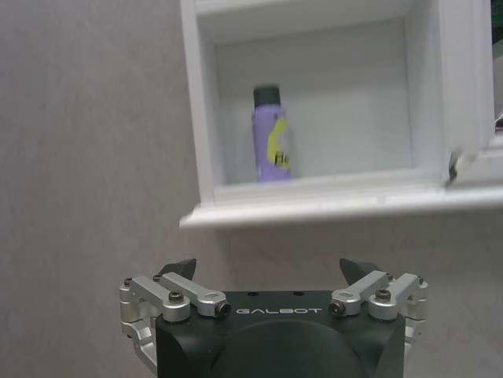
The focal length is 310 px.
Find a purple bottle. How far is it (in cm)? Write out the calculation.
Location: (269, 121)
Edges: (254, 134), (285, 132)
Size in the image = √((285 − 254)² + (134 − 132)²) = 31 px
Actual size ≈ 4.1 cm
Distance from the camera = focal length × actual size ÷ size in the image = 310 × 4.1 ÷ 31 = 41.0 cm
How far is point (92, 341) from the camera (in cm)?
52.4
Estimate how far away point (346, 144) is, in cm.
44.6
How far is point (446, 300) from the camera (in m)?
0.448
